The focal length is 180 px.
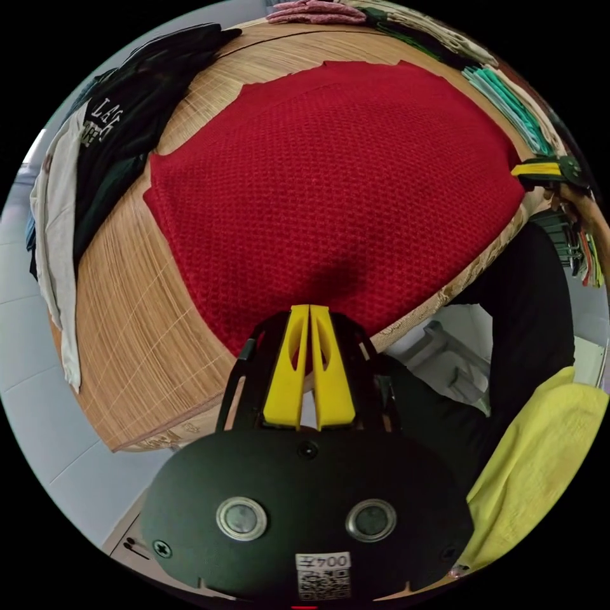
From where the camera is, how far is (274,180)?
15.9 centimetres

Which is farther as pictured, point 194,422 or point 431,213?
point 194,422

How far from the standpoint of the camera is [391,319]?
16.7 centimetres

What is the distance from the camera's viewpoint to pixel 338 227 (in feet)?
0.514

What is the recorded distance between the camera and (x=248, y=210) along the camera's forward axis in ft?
0.538

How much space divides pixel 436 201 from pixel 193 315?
0.337 m

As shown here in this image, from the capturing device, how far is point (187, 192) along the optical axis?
0.166 metres

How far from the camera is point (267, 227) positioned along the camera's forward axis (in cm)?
16.4

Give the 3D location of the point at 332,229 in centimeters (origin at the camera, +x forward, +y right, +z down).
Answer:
(15.8, 2.3, -7.8)

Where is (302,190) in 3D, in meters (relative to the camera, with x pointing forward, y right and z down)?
(0.157, -0.005, -0.123)

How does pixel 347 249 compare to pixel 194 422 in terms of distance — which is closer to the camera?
pixel 347 249

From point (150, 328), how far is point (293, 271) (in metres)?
0.275

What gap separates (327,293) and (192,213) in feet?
0.608

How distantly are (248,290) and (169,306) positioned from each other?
0.164 m

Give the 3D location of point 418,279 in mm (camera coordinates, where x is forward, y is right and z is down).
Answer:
(156, 109, -32)

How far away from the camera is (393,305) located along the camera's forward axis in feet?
0.533

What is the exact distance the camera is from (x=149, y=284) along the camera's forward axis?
0.742 feet

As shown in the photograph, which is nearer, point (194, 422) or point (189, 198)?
point (189, 198)

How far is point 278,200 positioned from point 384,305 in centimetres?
14.8

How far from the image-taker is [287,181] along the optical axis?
0.518 feet
